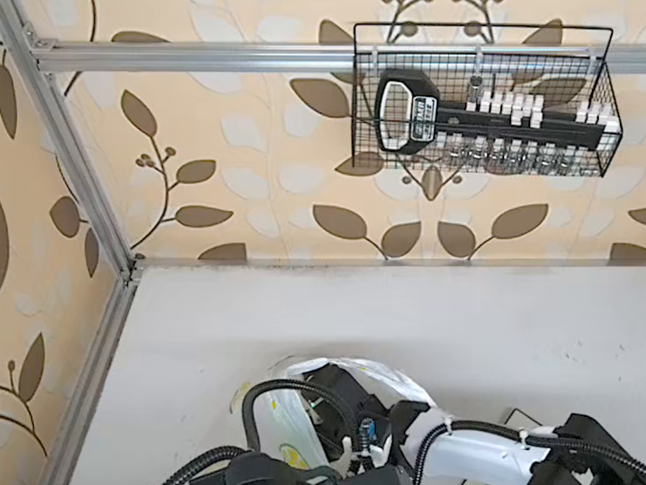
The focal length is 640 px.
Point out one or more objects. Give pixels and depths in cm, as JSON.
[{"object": "black handled tool in basket", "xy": [411, 115], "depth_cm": 85.9}]
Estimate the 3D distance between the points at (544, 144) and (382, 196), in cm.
35.2
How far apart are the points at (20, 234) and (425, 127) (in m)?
0.601
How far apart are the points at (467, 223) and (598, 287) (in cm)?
27.2
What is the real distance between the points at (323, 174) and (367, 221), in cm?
13.2
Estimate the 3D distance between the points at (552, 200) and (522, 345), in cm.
27.4
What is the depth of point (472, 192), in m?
1.150
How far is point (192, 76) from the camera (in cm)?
98.2
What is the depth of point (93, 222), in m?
1.172
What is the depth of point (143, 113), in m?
1.030
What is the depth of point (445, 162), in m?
0.909
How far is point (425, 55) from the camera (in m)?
0.918
